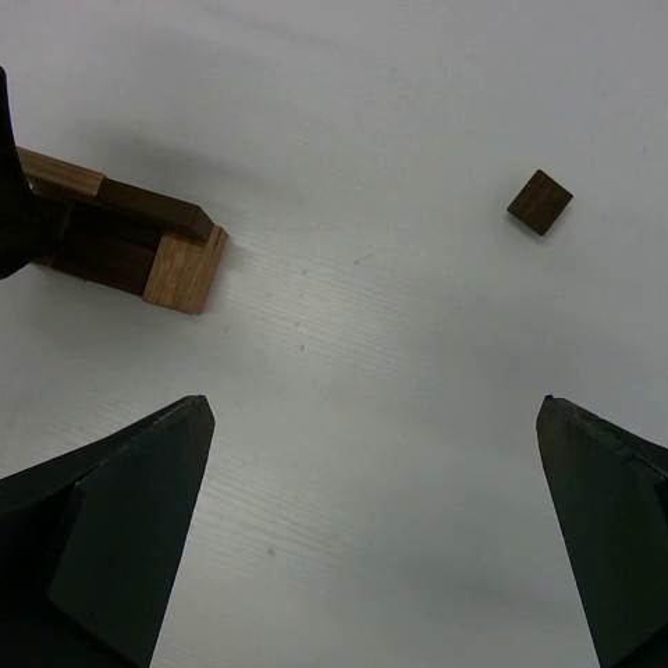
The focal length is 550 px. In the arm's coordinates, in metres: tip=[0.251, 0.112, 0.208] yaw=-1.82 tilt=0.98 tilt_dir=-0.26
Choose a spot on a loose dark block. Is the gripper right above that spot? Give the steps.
Loose dark block: pixel (542, 203)
Going straight down, the gripper lands at: (371, 405)
Error right in the picture ≈ 0.112 m
Error up in the picture ≈ 0.129 m
Picture right, in the arm's axes = (cos(yaw), sin(yaw)) = (cos(-1.82), sin(-1.82)) = (-0.247, -0.969)
Picture up, in the arm's axes = (-sin(yaw), cos(yaw)) = (0.969, -0.247)
Move = error right × picture right + error up × picture up = 0.112 × (-0.247, -0.969) + 0.129 × (0.969, -0.247) = (0.097, -0.140) m
Goal = tip + move = (0.251, 0.112) + (0.097, -0.140) = (0.348, -0.028) m
Distance to move = √(0.097² + (-0.140)²) = 0.170 m
Lined up (within 0.02 m)? 0.170 ≥ 0.02, so no
